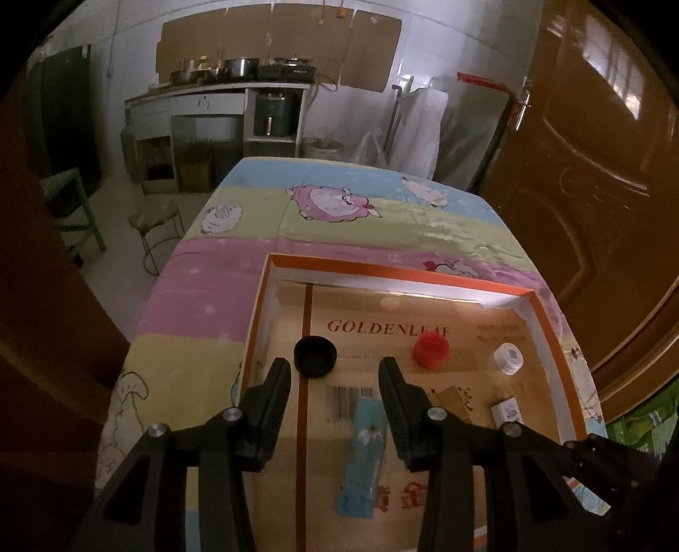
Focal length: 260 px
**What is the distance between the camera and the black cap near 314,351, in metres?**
0.178

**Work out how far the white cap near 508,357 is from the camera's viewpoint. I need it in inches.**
7.7

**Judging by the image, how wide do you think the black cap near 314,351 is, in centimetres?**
3.0

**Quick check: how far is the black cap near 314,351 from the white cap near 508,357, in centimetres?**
17.3

